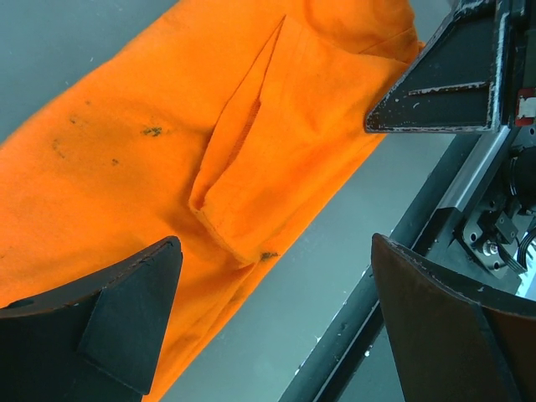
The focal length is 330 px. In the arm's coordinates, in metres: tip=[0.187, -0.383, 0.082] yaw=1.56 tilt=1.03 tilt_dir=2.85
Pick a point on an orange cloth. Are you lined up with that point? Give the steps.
Orange cloth: pixel (216, 134)
Going straight down, the gripper lands at: (244, 241)
Error right in the image: about -0.017 m
Error up in the image: about 0.062 m
Image right, in the arm's axes = (cos(yaw), sin(yaw)) = (cos(1.56), sin(1.56)) = (0.011, 1.000)
Image up, in the arm's axes = (-sin(yaw), cos(yaw)) = (-1.000, 0.011)
Move = error right * image right + error up * image up = -0.017 * (0.011, 1.000) + 0.062 * (-1.000, 0.011) = (-0.062, -0.016) m
New position = tip + move = (0.187, -0.383) + (-0.062, -0.016) = (0.125, -0.399) m
Length of the move = sqrt((-0.062)^2 + (-0.016)^2) = 0.064 m
Lined up (within 0.02 m)? 0.064 >= 0.02, so no
